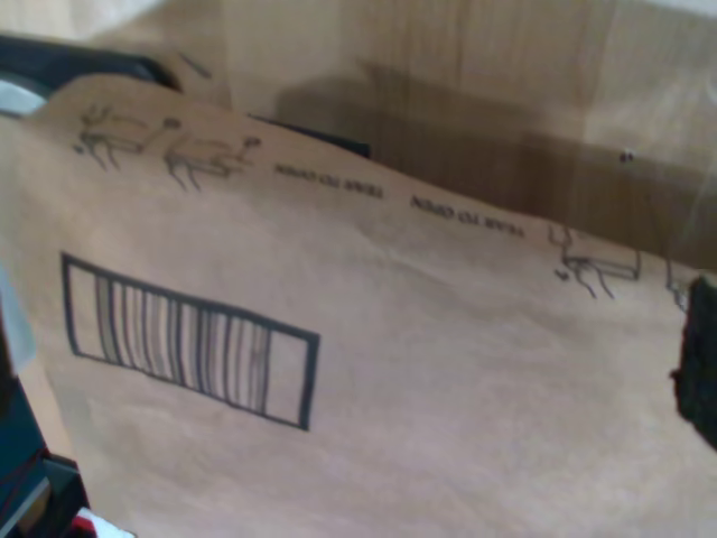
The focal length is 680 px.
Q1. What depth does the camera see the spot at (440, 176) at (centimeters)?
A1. 25.2 centimeters

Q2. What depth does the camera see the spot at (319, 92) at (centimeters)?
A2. 24.9 centimeters

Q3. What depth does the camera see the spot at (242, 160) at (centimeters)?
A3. 17.0 centimeters

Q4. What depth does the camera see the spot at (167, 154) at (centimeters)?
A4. 17.3 centimeters

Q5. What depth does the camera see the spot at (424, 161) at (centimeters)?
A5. 25.1 centimeters

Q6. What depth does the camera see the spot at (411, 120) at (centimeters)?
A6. 24.3 centimeters

